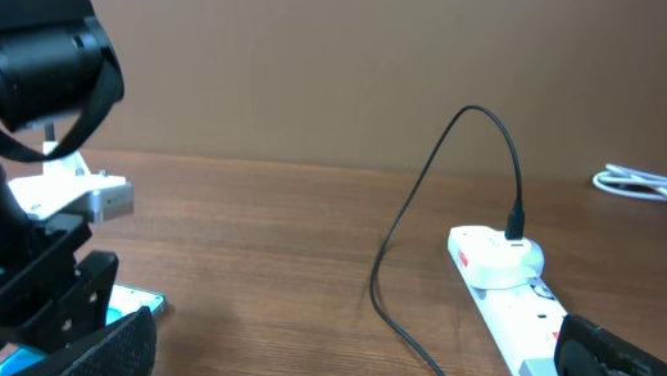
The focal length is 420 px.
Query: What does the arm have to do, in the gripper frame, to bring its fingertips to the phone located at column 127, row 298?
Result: 196 mm left / 166 mm down / 206 mm forward
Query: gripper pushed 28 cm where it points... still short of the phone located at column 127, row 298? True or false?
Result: false
